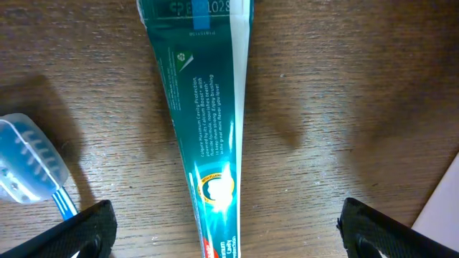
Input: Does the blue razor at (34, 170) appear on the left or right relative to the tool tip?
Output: left
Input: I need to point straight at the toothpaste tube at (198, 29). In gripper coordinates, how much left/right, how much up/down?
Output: left: 0.9 cm, then up: 6.9 cm
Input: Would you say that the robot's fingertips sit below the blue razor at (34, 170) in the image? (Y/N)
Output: Y
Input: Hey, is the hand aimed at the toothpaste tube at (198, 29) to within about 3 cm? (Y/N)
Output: N
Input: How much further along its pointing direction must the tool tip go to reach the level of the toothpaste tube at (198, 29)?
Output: about 0.6 cm
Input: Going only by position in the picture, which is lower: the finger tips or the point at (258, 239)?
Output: the point at (258, 239)
